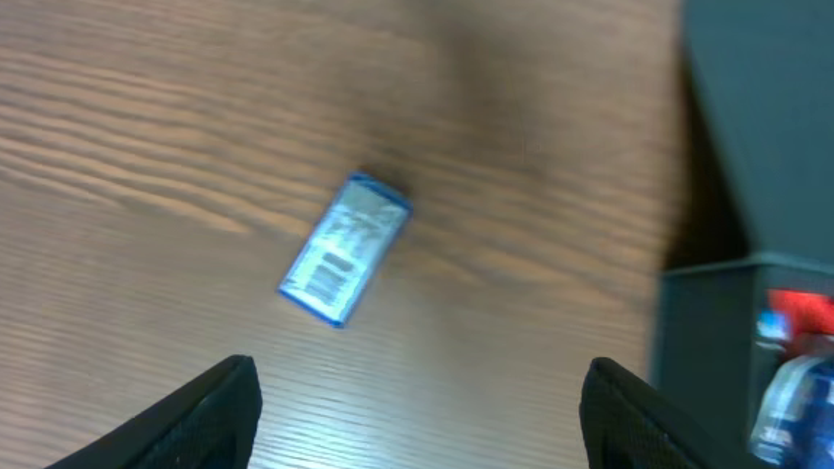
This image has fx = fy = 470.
### Suppose a toy car drives from the container at pixel (x=798, y=115) straight to the photo's left side. Does it have to cross the middle of the photo?
1. yes
2. no
1

### Where, right or left, would the container at pixel (x=798, y=115) be in a top-bottom flipped copy of the picture?
1. left
2. right
2

